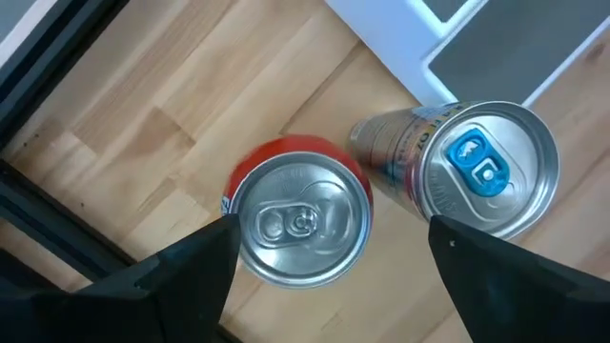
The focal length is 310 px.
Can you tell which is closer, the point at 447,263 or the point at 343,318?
the point at 447,263

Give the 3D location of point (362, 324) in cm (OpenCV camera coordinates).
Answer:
(4.6, 12.5, 25.5)

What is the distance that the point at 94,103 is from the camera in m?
0.21

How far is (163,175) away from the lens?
0.23 meters

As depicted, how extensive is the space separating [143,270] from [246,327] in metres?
0.21

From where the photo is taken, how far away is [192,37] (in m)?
0.21

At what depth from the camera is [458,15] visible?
14.7cm

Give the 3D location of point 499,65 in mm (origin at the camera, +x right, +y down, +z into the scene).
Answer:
(120, -68, 190)

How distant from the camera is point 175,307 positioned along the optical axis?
6.5 cm

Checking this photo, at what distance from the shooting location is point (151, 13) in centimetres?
20.6

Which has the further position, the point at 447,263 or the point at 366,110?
the point at 366,110

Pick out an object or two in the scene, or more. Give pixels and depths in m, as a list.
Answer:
- red can (297, 224): 0.115 m
- shelf (468, 38): 0.186 m
- blue-topped can (477, 171): 0.100 m

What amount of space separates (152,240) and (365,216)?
0.603 ft

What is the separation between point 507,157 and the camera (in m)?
0.10

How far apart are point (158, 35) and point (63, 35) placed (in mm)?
56

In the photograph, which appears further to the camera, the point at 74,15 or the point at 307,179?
the point at 74,15

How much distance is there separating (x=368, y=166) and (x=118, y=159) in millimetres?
179

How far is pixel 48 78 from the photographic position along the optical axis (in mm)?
204
